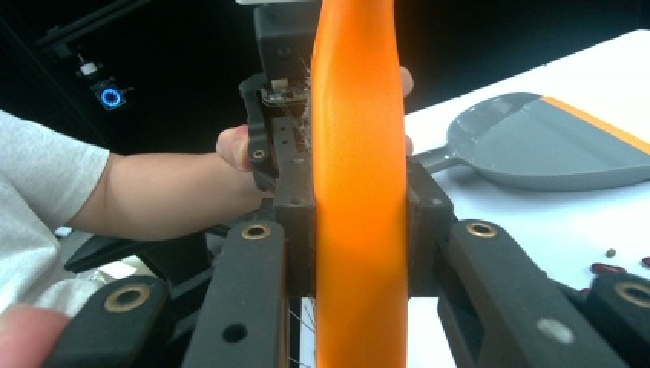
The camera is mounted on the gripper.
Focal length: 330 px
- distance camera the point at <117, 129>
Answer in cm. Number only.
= 103.5
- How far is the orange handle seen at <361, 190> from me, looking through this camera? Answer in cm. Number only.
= 7.3
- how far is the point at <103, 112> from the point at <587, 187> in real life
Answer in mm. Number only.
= 1176
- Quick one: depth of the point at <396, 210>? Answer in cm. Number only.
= 7.5
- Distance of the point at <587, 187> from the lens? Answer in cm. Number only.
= 27.0
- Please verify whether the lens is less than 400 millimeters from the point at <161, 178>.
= Yes.
